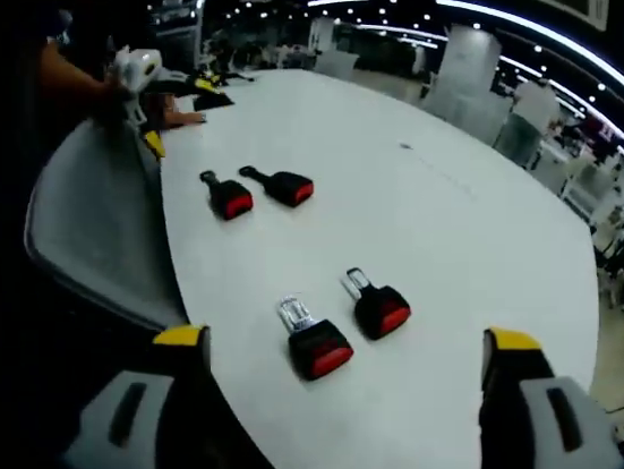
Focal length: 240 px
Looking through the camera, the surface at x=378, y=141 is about 61.6 cm away.
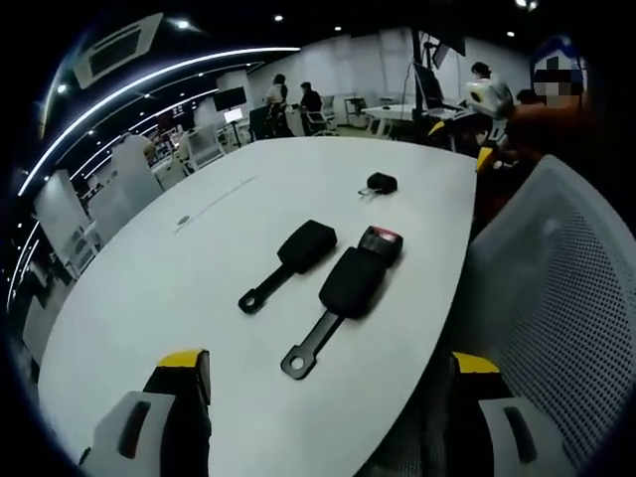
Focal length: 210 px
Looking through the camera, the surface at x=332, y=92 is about 377.8 cm away.
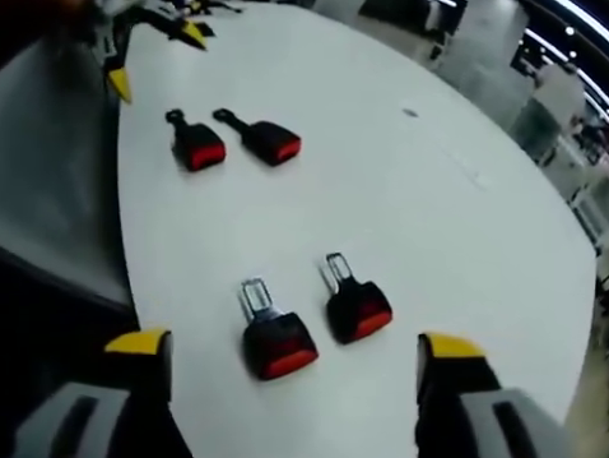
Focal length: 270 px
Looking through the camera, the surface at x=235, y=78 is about 48.3 cm away.
